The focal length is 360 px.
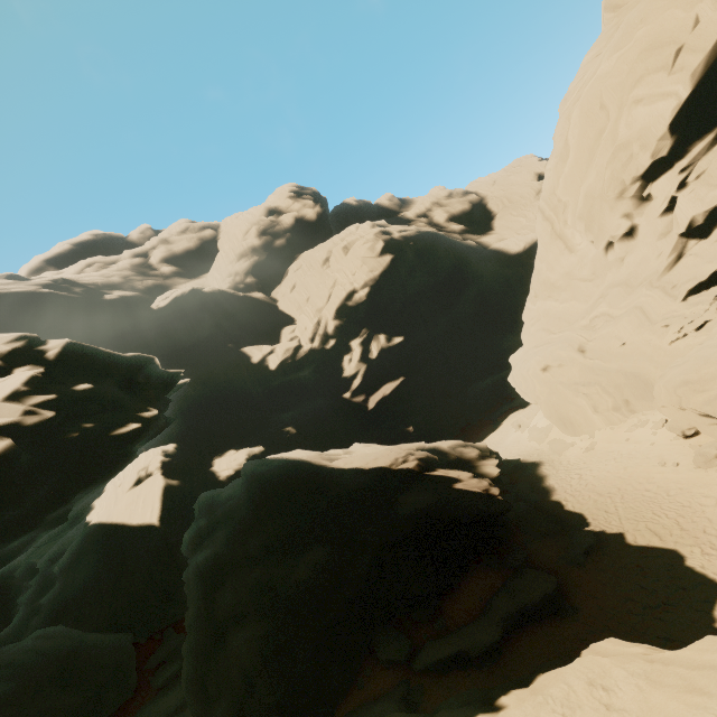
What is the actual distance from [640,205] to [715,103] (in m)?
5.08

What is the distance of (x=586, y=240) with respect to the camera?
25266mm

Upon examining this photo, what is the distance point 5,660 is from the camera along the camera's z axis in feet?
65.5

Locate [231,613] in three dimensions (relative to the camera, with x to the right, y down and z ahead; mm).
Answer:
(-5847, 11719, 16484)

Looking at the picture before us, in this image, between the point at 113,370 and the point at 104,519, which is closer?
the point at 113,370

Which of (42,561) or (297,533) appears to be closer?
(297,533)

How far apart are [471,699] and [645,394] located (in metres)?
21.3

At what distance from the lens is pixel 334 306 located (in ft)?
182

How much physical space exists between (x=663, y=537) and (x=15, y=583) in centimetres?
3170

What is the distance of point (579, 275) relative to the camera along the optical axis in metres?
27.6

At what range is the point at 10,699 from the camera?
17.8 metres

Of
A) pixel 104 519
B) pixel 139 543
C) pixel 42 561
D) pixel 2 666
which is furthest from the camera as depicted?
pixel 104 519

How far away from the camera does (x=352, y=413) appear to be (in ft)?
168

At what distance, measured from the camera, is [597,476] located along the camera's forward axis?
20.8m

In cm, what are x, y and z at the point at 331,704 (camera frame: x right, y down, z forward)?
(-107, 1353, 1404)

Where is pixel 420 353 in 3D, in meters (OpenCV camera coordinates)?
(9.60, -0.78, 55.38)

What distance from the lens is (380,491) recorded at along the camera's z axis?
18562 mm

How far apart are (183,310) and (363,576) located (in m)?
59.3

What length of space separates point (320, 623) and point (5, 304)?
67479 millimetres

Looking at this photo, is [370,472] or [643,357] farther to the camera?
[643,357]

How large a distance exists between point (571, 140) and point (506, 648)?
97.5ft

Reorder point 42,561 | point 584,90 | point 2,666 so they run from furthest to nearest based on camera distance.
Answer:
point 42,561, point 584,90, point 2,666

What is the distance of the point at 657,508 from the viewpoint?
16.2m
